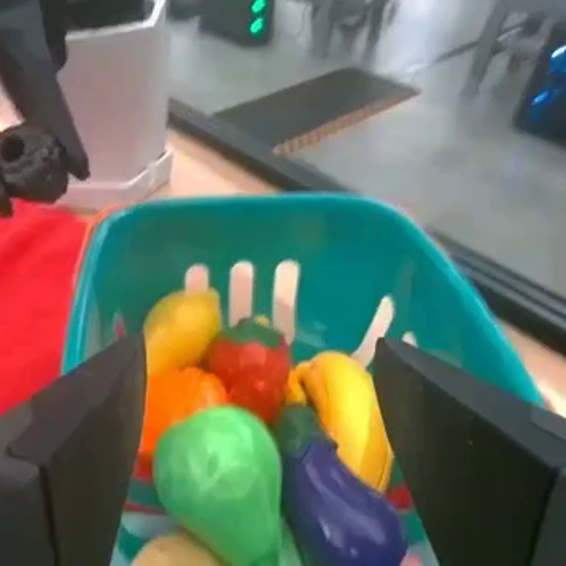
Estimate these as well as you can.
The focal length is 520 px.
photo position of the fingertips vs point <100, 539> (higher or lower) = higher
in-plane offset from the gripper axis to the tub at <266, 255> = 1.7 cm right, then 3.8 cm down
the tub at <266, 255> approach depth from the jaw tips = 19.2 cm
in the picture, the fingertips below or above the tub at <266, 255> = below
